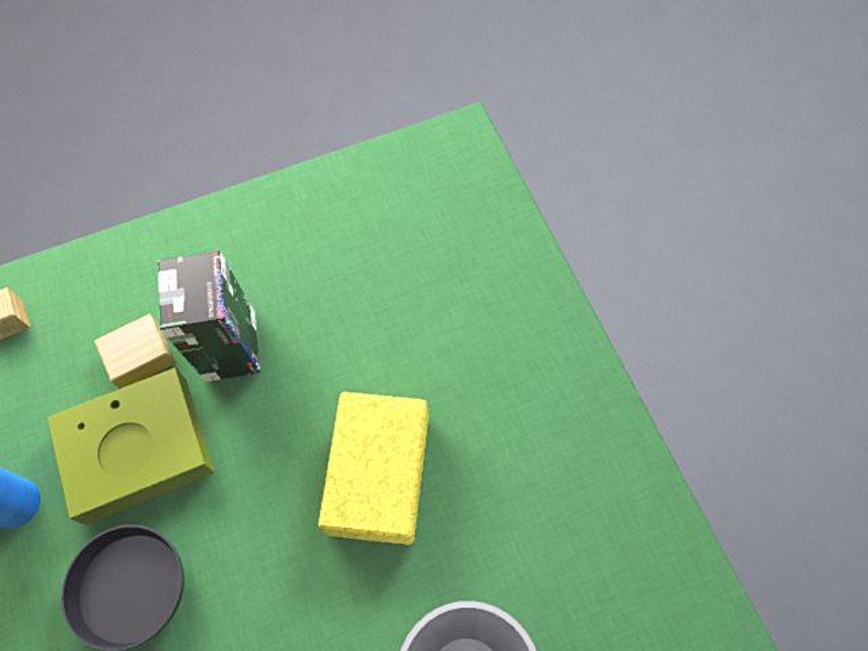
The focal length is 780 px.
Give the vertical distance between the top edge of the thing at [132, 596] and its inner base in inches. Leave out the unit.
0.6
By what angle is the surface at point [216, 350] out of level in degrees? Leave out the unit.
90
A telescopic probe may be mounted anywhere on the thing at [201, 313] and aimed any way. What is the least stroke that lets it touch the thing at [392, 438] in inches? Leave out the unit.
2.9
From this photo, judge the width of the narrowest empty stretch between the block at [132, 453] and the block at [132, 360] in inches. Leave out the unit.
0.4
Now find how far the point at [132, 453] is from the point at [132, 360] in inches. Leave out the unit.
2.8
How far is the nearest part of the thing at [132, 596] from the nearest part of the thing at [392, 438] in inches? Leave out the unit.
3.7
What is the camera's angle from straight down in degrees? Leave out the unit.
24
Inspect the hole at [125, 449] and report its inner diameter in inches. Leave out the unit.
1.5
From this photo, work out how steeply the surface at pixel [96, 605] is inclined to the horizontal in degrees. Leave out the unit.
0
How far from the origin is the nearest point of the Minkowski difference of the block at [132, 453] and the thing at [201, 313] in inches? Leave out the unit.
0.5
